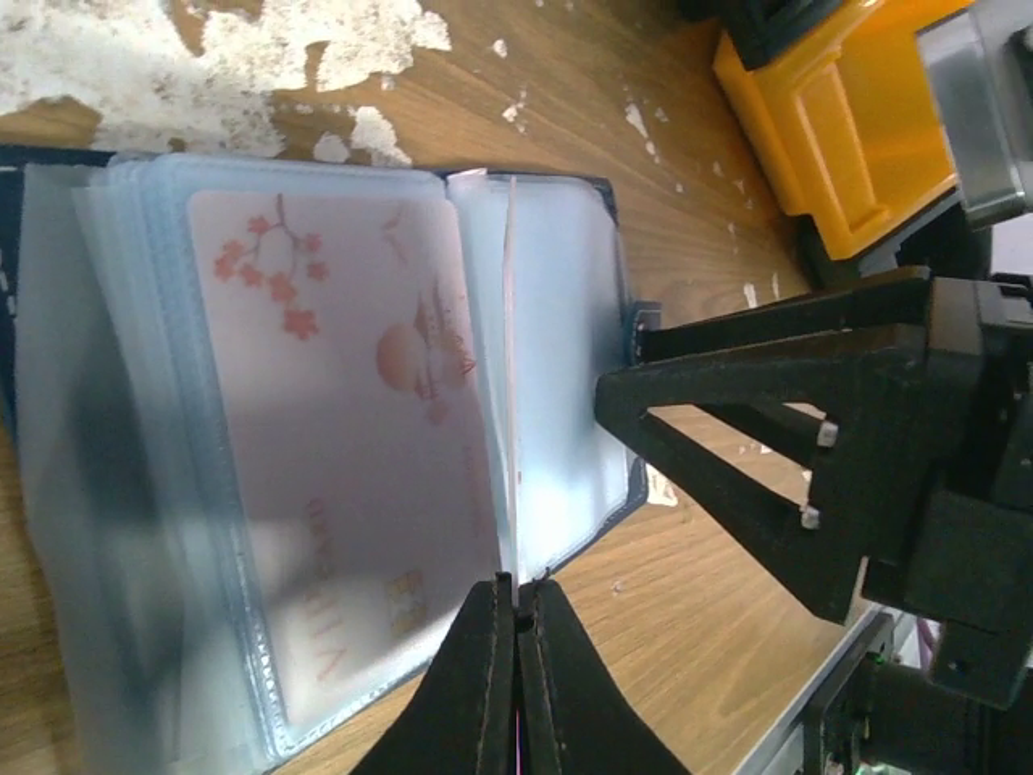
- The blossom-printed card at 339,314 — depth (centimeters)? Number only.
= 10.7
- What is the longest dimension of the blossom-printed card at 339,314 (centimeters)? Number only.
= 8.1
